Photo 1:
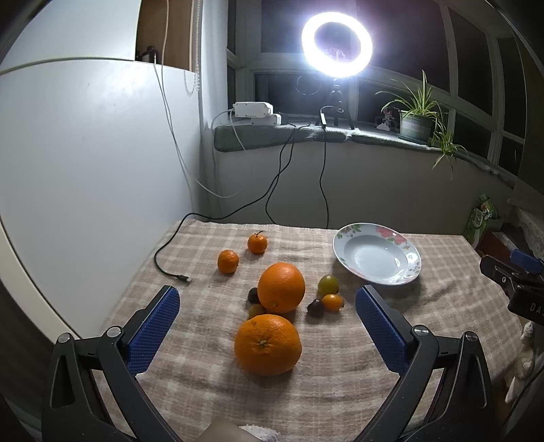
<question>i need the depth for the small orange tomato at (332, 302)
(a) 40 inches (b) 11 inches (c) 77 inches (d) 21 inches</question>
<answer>b</answer>
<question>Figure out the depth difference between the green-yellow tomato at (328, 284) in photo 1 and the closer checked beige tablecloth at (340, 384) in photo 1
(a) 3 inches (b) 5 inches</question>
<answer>b</answer>
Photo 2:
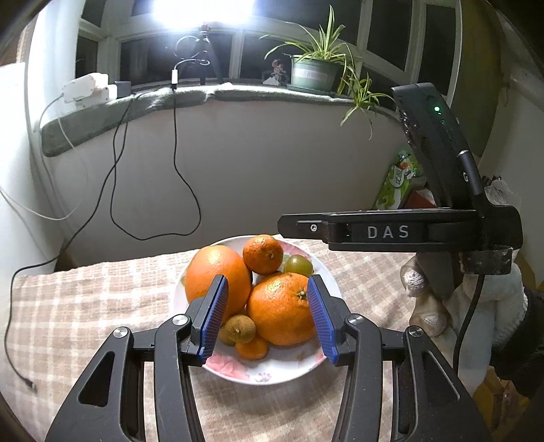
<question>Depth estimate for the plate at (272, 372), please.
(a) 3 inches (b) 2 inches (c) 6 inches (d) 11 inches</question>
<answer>c</answer>
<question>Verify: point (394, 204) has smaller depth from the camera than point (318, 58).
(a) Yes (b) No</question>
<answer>b</answer>
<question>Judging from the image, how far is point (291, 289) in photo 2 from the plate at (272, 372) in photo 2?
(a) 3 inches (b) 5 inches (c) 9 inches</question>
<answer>a</answer>
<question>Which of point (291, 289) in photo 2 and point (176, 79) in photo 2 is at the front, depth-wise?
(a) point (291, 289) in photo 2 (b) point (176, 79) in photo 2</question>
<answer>a</answer>
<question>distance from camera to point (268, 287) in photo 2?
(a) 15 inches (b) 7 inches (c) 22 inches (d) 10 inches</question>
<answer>b</answer>
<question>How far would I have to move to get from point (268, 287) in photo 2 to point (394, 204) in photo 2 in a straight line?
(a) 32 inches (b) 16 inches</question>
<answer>a</answer>
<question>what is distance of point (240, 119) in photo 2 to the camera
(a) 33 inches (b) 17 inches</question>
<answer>b</answer>
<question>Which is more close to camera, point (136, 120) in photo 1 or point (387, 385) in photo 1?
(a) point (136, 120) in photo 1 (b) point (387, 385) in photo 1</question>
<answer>b</answer>
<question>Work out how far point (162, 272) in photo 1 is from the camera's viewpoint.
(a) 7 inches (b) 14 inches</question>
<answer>b</answer>
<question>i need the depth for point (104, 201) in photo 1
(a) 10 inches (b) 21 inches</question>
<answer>a</answer>
